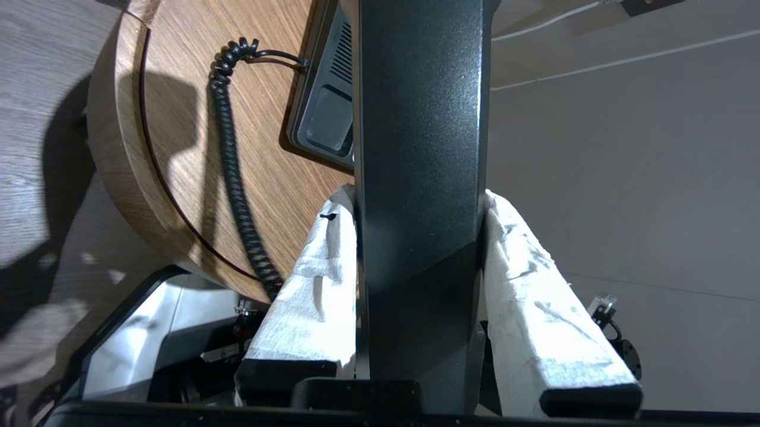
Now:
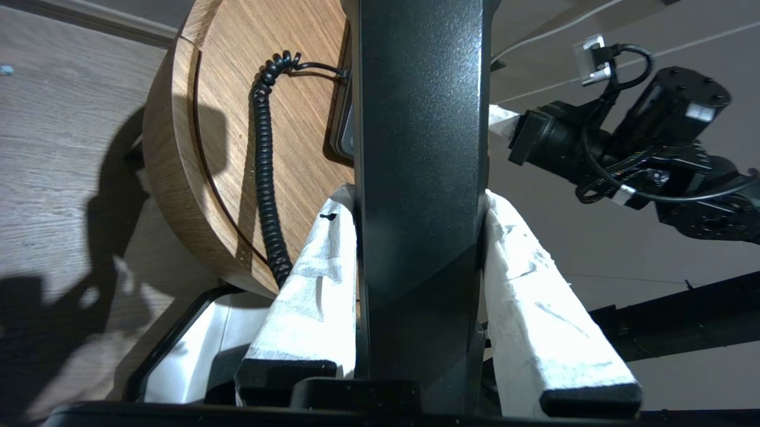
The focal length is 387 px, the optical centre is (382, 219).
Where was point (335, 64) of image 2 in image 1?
[296, 52]
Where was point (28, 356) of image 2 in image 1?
out of view
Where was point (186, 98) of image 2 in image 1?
[132, 79]
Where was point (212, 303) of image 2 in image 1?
[163, 284]
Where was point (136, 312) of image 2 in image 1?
[81, 287]
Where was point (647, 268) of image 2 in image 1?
[593, 266]
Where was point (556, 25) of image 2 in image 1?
[527, 24]
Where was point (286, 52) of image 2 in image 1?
[243, 39]
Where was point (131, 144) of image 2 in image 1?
[80, 111]
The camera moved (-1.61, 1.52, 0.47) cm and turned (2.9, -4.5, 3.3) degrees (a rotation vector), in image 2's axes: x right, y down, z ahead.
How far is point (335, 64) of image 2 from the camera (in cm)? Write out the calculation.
Match in image 1: (296, 52)
Lens distortion: small
Without the rotation = (296, 52) rotated by (-2.9, 4.5, -3.3) degrees = (320, 81)
Parallax in y = 81 - 64 = 17 px
Pixels from centre = 81 - 219 = -138 px
Depth = (focal length * move down - pixels from centre * move ahead) / parallax = (387 * 1.52 - (-138) * 0.47) / 17 = (588.24 - (-64.86)) / 17 = 653.1 / 17 = 38.4 cm
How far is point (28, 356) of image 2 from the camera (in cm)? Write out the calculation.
Match in image 1: out of view, so can't triangulate
Estimated depth: about 67.6 cm
